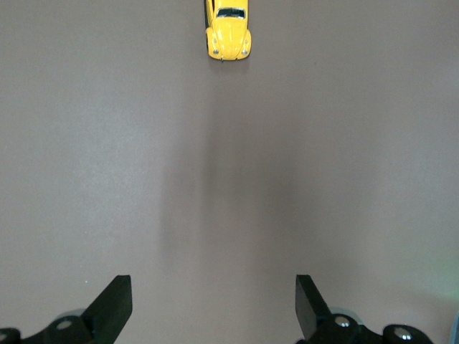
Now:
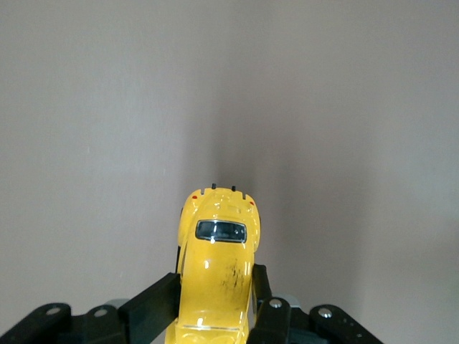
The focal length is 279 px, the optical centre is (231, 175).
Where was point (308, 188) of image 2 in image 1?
[259, 287]
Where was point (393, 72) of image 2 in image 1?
[354, 153]
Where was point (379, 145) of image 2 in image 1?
[340, 233]
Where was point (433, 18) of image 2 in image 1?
[396, 95]
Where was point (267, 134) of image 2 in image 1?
[210, 231]
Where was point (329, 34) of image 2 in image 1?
[280, 116]
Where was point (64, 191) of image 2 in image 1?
out of view
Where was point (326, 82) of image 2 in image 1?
[278, 169]
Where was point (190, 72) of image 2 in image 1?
[116, 167]
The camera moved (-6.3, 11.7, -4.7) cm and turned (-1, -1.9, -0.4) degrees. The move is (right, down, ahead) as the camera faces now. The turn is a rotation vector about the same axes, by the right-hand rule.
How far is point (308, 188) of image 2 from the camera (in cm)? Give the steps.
In image 1: (259, 287)
Lens distortion: small
Corrected for the turn = (259, 287) rotated by (1, 1.9, 0.4) degrees = (267, 282)
Parallax in y = 282 − 188 = 94 px
Pixels from centre = 282 − 175 = 107 px
Depth = (focal length × move down − pixels from centre × move ahead) / parallax = (279 × 11.7 − 107 × (-4.7)) / 94 = (3264.3 − (-502.9)) / 94 = 3767.2 / 94 = 40.1 cm
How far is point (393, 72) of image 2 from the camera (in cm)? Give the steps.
In image 1: (354, 153)
Lens distortion: small
Corrected for the turn = (354, 153) rotated by (1, 1.9, 0.4) degrees = (366, 149)
Parallax in y = 149 − 72 = 77 px
Pixels from centre = 149 − 175 = -26 px
Depth = (focal length × move down − pixels from centre × move ahead) / parallax = (279 × 11.7 − (-26) × (-4.7)) / 77 = (3264.3 − 122.2) / 77 = 3142.1 / 77 = 40.8 cm
